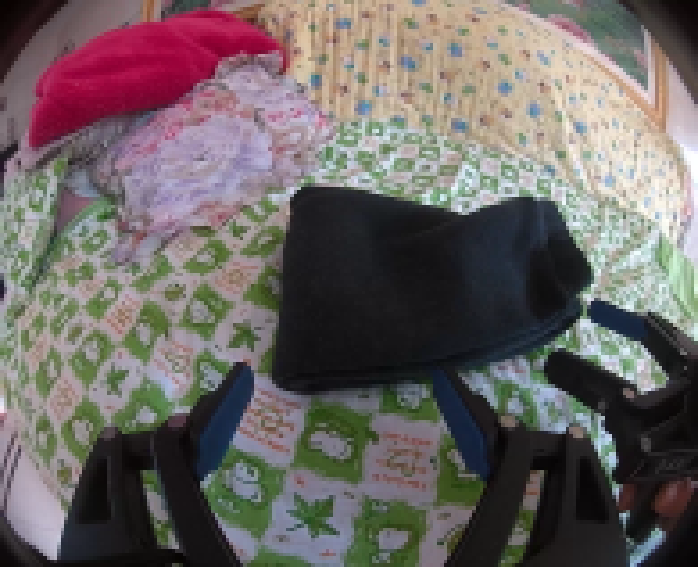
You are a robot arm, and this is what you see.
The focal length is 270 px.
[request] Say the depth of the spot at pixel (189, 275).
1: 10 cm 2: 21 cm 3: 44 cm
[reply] 2
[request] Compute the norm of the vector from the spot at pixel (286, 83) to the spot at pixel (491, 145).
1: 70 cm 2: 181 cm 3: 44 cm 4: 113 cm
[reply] 3
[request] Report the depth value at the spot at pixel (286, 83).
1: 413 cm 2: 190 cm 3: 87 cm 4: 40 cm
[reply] 4
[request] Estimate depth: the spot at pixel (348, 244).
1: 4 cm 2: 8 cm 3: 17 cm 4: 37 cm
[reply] 3
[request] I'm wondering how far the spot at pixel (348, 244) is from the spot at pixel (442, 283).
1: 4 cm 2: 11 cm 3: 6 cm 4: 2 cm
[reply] 3
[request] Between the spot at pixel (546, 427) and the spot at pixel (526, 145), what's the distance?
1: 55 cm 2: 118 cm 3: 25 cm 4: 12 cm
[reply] 1
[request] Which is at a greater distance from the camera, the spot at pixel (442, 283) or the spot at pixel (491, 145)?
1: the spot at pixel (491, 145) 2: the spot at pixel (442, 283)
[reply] 1
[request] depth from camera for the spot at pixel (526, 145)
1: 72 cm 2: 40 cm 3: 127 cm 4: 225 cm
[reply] 2
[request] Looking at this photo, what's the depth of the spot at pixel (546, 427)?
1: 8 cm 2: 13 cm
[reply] 2
